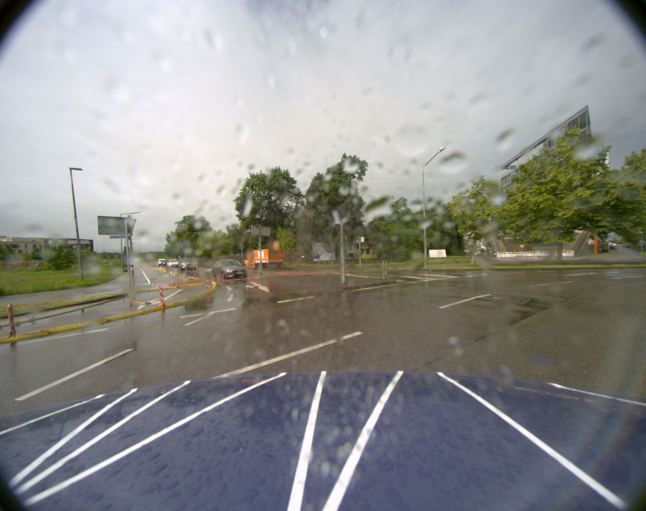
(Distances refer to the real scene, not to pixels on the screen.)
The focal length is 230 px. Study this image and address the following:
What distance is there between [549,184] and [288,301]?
26.7 meters

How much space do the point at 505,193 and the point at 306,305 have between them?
29563 mm

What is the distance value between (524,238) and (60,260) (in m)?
62.2

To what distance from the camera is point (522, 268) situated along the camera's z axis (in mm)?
21345

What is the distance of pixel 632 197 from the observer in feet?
59.3

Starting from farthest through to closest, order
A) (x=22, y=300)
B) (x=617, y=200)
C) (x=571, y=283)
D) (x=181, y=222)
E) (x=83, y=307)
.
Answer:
(x=181, y=222) > (x=617, y=200) > (x=22, y=300) > (x=571, y=283) > (x=83, y=307)

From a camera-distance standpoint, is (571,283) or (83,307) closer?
(83,307)

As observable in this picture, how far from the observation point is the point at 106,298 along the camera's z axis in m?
10.6

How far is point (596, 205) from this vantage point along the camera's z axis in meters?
18.9

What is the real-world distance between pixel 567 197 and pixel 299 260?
2853 centimetres

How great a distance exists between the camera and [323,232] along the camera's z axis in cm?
3218

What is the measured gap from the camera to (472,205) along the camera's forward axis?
21.5 m

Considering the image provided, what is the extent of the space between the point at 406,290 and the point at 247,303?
6836 mm

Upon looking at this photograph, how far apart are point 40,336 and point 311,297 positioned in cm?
756

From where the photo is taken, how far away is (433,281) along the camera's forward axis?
43.9ft

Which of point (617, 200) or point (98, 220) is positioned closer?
point (98, 220)

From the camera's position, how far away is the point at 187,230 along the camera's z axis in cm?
6136

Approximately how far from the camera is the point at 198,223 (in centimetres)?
6165

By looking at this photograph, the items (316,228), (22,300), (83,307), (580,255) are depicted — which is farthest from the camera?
(580,255)

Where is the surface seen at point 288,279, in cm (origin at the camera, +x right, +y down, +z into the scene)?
(-230, 137, 1459)

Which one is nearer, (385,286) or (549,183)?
(385,286)

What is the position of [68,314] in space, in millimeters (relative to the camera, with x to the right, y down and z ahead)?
(-9069, 1995, 8059)

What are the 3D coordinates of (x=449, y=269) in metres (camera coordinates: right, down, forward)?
(12.40, 1.08, 22.49)
